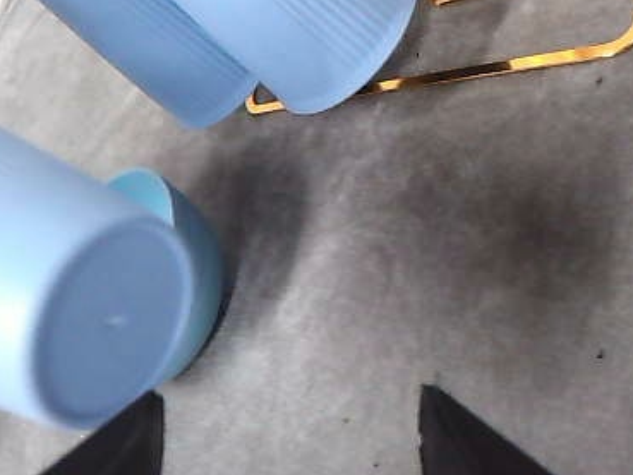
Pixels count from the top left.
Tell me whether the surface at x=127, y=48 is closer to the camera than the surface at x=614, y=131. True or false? False
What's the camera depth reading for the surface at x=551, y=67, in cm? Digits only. 30.8
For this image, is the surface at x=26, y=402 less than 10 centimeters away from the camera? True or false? False
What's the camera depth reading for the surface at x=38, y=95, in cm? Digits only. 70.8
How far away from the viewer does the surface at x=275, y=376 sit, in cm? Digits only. 35.0
